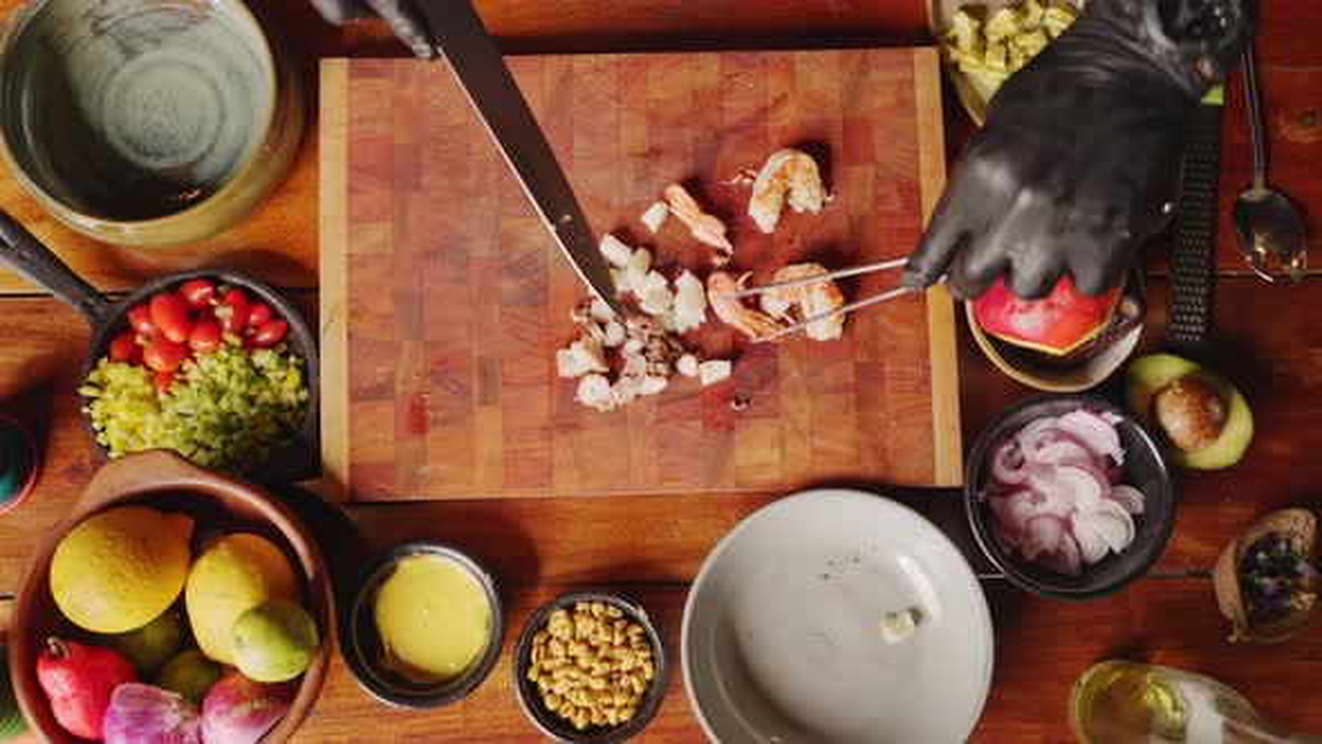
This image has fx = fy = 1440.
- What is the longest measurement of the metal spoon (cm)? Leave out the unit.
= 16.4
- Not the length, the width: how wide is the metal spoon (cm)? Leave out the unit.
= 4.5
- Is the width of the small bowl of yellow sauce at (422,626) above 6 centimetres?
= Yes.
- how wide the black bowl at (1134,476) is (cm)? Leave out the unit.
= 14.0
